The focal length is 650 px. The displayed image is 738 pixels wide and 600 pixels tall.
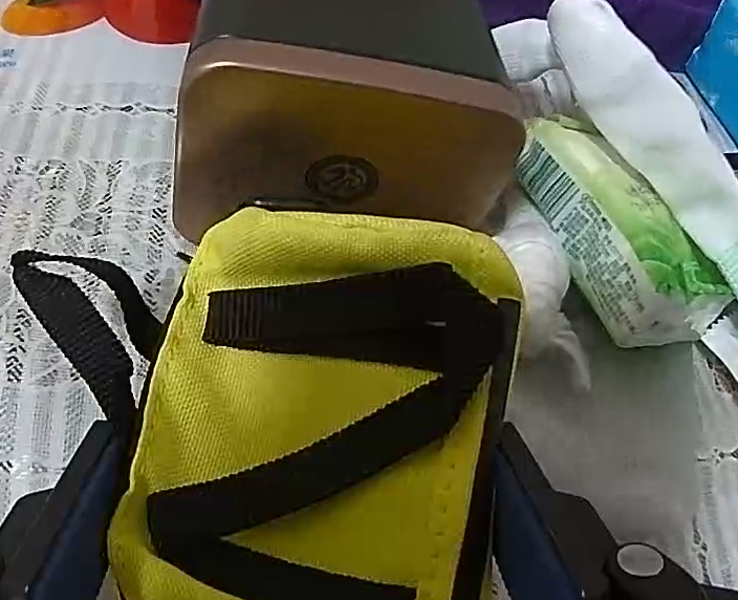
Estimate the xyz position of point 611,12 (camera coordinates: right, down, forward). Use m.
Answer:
(0.073, -0.082, 0.166)

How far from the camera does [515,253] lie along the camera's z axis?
0.166 metres

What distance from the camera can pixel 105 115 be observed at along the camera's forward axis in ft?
0.619

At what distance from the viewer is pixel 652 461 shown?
17.1 centimetres

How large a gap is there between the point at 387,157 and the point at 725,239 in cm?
10.7

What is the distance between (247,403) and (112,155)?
115mm

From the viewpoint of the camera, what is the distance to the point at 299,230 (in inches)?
4.38

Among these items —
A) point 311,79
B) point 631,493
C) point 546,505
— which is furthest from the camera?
point 631,493

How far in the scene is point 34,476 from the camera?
126 mm

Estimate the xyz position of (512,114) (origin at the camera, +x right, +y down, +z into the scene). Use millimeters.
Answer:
(34, -42, 143)

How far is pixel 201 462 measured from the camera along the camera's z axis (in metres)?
0.097

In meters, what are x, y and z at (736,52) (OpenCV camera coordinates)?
(0.190, -0.121, 0.272)

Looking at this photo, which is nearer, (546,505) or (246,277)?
(546,505)

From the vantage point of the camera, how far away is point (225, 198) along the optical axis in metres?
0.157

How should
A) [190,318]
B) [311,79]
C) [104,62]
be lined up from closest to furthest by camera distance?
1. [190,318]
2. [311,79]
3. [104,62]

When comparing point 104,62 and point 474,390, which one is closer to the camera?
point 474,390

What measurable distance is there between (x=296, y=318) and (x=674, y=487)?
0.429 ft

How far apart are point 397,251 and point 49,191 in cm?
11.4

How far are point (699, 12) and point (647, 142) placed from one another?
0.575 ft

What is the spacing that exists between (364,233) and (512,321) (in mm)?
30

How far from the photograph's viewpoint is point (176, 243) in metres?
0.170

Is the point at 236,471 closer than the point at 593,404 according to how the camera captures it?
Yes

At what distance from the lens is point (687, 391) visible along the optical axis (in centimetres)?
18.9
